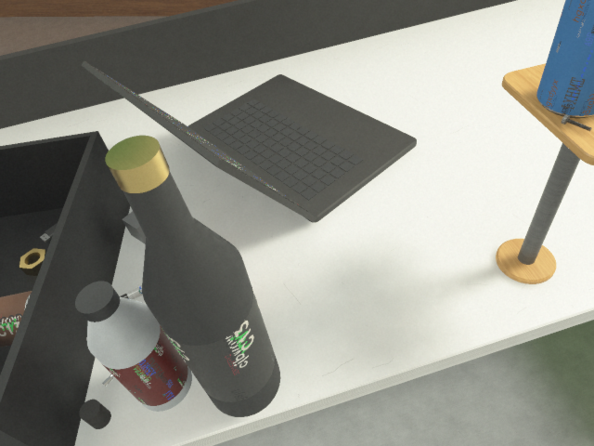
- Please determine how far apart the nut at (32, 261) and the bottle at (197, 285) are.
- Approximately 426mm
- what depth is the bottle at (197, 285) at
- Approximately 295mm
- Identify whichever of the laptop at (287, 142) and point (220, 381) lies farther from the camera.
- The laptop at (287, 142)
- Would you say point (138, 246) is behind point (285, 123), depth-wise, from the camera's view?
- No
